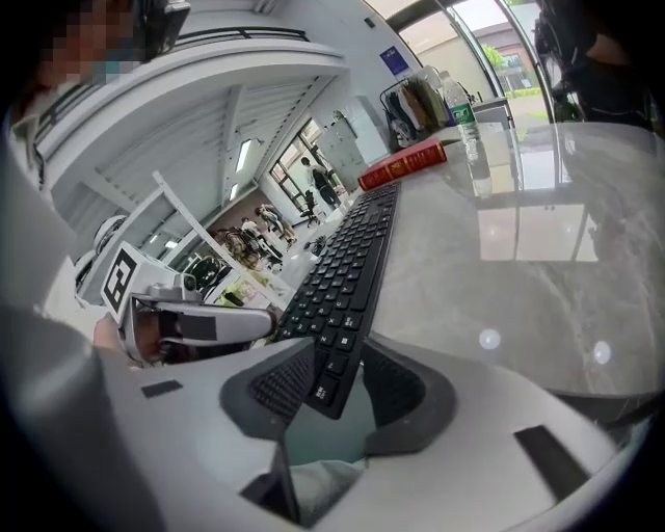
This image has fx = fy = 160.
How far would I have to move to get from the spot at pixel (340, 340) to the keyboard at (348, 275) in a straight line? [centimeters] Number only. 7.9
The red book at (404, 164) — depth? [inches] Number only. 14.9
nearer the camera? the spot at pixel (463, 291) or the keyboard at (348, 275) spot at pixel (463, 291)
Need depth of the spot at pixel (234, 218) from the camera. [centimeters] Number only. 489.6
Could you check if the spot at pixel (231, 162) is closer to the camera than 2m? nope
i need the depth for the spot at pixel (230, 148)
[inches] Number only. 88.2
